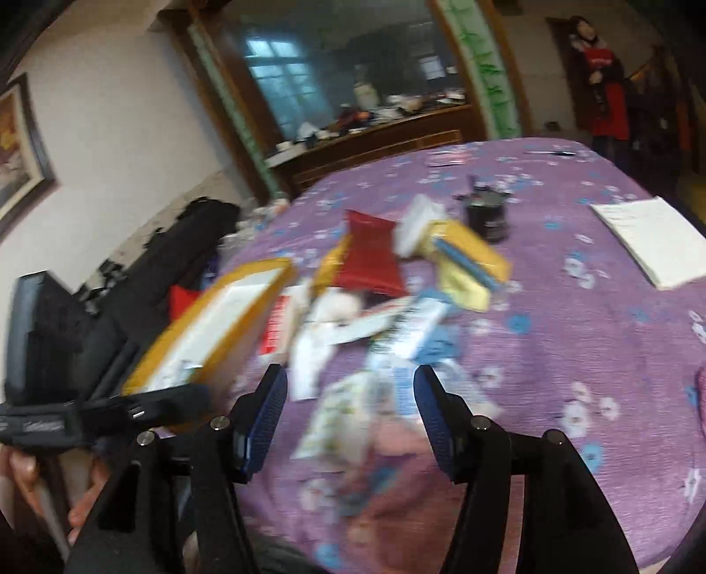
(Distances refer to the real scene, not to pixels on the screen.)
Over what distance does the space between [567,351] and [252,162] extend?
194.6 centimetres

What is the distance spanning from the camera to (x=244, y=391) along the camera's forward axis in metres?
0.27

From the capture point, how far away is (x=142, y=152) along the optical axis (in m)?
1.11

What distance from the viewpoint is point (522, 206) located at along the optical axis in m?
0.34

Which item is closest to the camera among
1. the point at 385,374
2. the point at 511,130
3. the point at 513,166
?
the point at 385,374

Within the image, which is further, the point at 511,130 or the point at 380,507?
the point at 511,130

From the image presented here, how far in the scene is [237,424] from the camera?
0.07m

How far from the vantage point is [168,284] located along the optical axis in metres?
1.12

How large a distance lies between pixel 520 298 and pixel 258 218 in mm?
1391

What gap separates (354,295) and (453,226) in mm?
120

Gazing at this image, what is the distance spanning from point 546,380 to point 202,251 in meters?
1.52

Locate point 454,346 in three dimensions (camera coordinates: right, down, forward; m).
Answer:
(0.083, 0.038, 0.206)

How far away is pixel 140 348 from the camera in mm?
913

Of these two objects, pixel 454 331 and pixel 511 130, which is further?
pixel 511 130

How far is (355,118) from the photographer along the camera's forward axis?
3.921ft

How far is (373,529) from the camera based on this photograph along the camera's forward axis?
0.396ft

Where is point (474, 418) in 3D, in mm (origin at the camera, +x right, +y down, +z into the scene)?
(40, 39, 76)

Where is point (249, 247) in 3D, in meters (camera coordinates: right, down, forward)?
(-0.238, -0.123, 0.607)

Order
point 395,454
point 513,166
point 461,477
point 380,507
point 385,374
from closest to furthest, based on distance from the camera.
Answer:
point 461,477 → point 380,507 → point 395,454 → point 385,374 → point 513,166

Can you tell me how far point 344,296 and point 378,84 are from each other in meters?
1.45

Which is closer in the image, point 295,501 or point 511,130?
point 295,501

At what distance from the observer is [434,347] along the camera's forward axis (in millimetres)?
205

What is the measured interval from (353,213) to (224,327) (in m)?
0.26
